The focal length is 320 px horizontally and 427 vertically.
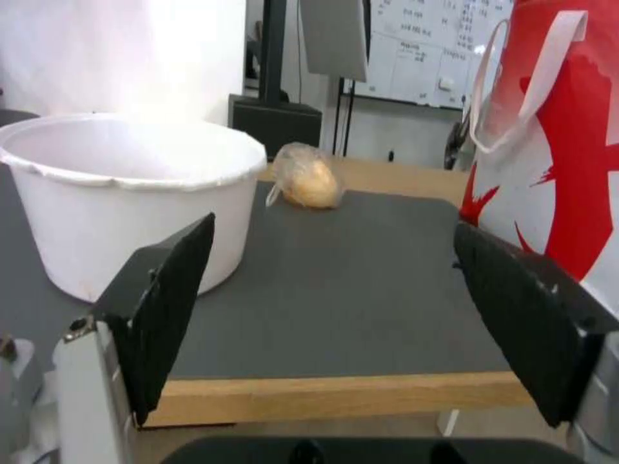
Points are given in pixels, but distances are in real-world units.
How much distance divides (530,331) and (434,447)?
0.056 meters

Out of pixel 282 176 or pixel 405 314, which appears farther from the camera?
pixel 282 176

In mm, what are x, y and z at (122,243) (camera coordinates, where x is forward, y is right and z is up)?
(235, -141, -8)

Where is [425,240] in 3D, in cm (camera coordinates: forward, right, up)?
(48.1, 18.2, -1.1)

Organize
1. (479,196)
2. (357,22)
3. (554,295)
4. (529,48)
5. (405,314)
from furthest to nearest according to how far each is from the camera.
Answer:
(357,22) > (479,196) > (529,48) > (405,314) > (554,295)

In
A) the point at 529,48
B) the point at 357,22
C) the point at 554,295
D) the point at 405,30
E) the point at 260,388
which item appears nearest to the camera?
the point at 554,295

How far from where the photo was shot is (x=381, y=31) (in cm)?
278.3

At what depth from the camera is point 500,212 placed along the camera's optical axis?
46.9 cm

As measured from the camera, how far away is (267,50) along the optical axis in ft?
2.984

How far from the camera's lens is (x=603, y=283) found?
341 millimetres

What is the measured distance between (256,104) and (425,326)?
50.9 cm

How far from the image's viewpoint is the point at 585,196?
344mm

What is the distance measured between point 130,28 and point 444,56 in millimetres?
2933

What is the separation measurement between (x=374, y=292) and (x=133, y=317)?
298 mm

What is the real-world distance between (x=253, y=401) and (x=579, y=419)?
199 mm

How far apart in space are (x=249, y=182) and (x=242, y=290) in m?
0.084

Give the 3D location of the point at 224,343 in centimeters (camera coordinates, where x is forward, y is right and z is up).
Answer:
(25.8, -7.0, -7.0)

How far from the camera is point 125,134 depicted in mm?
391

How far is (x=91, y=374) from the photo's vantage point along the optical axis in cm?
6.4

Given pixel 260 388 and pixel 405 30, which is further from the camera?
pixel 405 30

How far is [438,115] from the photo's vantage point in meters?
3.275

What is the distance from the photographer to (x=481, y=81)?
1.484 feet

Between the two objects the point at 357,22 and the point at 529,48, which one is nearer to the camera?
the point at 529,48
